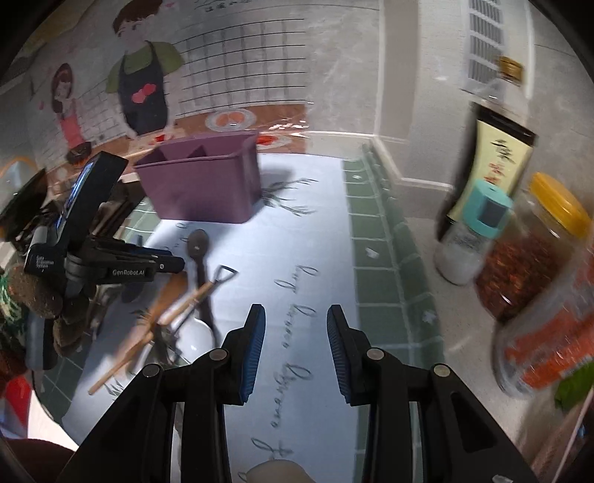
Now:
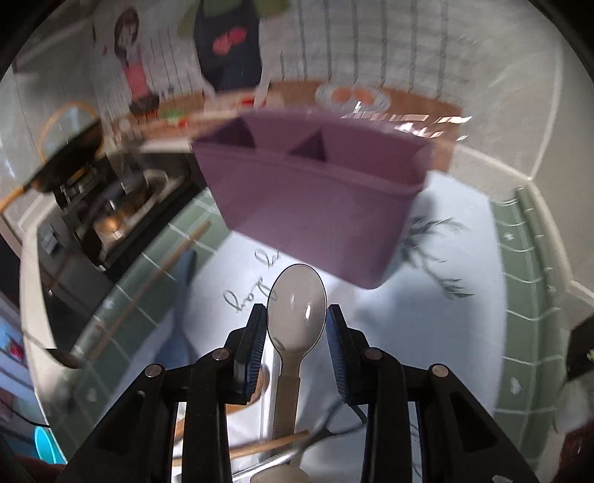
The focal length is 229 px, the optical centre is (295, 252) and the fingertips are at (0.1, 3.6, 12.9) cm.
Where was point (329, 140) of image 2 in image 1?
[207, 149]
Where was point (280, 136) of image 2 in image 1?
[181, 154]
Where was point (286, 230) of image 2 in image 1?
[191, 205]
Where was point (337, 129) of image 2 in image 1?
[210, 139]
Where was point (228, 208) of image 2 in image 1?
[159, 206]
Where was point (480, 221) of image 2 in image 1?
[329, 173]
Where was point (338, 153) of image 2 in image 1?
[212, 154]
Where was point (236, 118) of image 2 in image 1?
[154, 149]
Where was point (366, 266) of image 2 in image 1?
[234, 210]
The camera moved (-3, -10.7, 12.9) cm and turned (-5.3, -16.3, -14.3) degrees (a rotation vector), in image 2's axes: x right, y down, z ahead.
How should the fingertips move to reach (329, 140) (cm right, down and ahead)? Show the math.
Match in image 1: (207, 149)
Lens distortion: too large to triangulate
Estimated depth ≈ 17.9 cm
Right of the camera ≈ 2.9 cm
Down from the camera ≈ -9.6 cm
From the fingertips = (right, down, depth) − fingertips = (2.9, -9.6, 17.9) − (0.1, 3.6, 12.9) = (2.8, -13.2, 5.0) cm
Between the fingers? no
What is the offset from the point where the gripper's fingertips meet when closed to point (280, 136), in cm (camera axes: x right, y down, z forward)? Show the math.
Match in image 1: (181, 154)
Lens distortion: too large to triangulate
Estimated depth ≈ 20.3 cm
Right of the camera ≈ -1.5 cm
Down from the camera ≈ -11.3 cm
From the fingertips = (right, down, depth) − fingertips = (-1.5, -11.3, 20.3) − (0.1, 3.6, 12.9) = (-1.6, -14.9, 7.4) cm
Between the fingers? no
